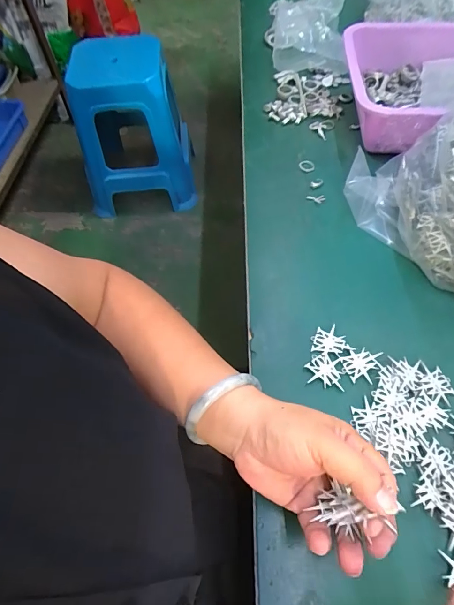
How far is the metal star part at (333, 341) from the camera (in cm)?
36.4
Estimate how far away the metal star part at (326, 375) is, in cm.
35.1
